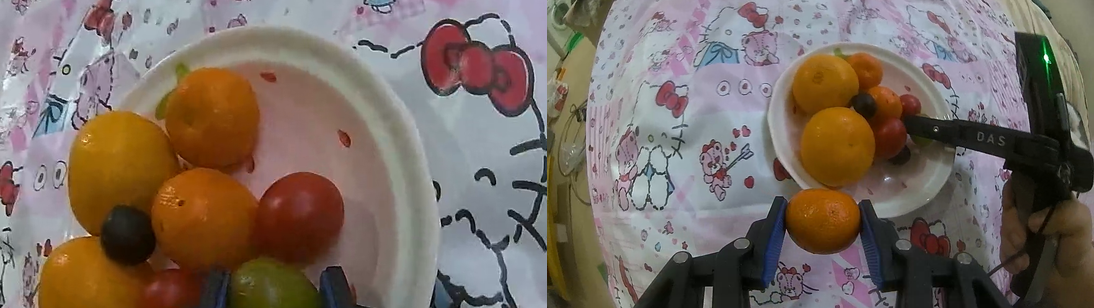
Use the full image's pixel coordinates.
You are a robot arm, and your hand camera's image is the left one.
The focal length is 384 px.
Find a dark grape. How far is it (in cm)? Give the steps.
Pixel: (129, 234)
Endpoints: (118, 205), (135, 266)
Apparent span = sqrt((135 - 118)^2 + (266 - 205)^2) = 63 px
Actual span ≈ 2.4 cm
Distance from the camera = focal length * actual span / apparent span = 384 * 2.4 / 63 = 14.6 cm
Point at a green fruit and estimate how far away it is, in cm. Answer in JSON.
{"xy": [274, 307], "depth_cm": 10.8}
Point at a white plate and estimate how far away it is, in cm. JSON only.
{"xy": [407, 155], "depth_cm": 11.0}
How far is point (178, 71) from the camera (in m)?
0.188
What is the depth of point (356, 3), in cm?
15.2
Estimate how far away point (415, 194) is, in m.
0.105
